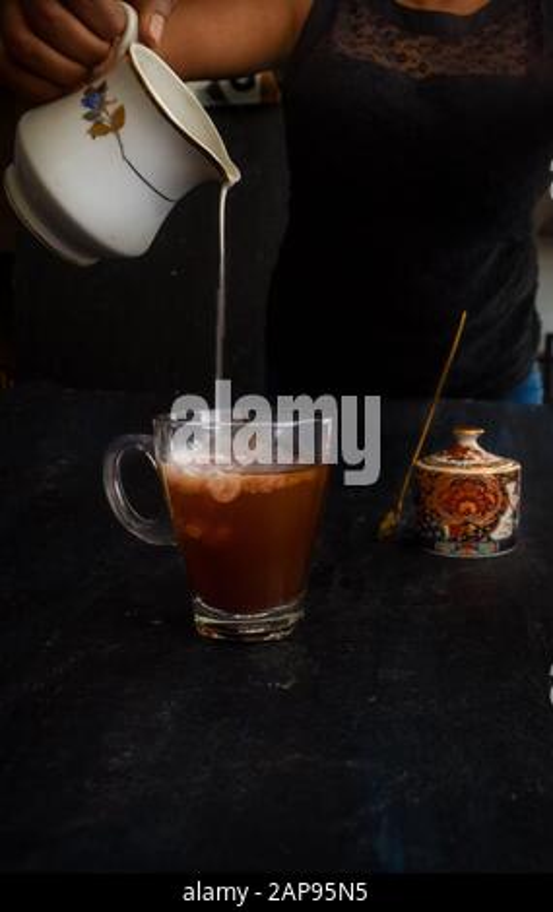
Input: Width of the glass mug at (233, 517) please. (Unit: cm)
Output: around 9.0 cm
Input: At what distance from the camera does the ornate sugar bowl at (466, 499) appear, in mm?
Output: around 852 mm
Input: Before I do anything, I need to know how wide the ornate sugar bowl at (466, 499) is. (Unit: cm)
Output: around 5.8 cm
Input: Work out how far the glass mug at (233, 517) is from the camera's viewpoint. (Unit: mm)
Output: around 698 mm
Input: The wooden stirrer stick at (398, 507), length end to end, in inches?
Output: around 5.4 in
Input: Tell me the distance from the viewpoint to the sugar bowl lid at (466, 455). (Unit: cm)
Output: around 87.6 cm
